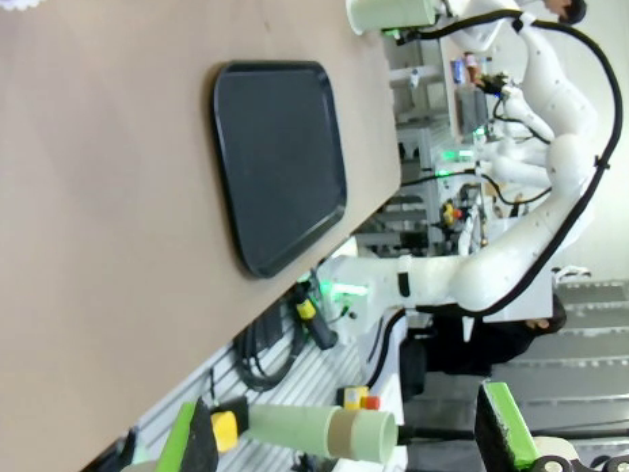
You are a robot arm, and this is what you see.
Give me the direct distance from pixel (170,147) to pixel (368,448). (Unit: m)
0.536 metres
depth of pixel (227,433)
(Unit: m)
0.704 metres
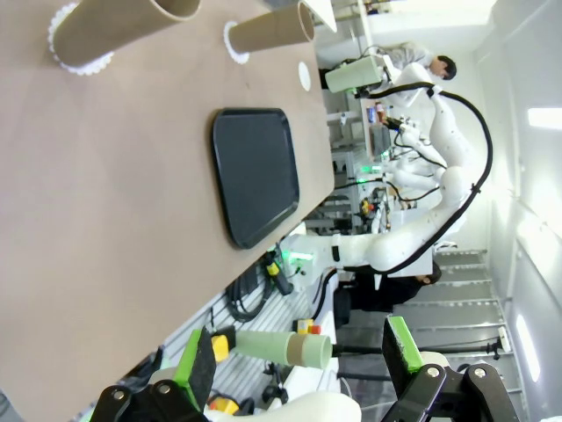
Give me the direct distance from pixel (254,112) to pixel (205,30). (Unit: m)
0.202 metres
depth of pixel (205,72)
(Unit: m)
0.509 metres
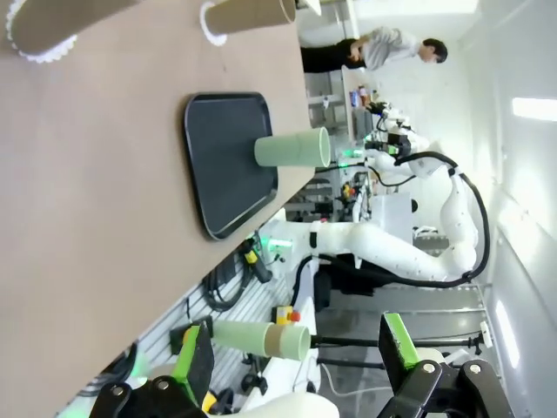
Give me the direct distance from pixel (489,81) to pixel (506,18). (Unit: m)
1.067 metres
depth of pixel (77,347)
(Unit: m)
0.290 metres
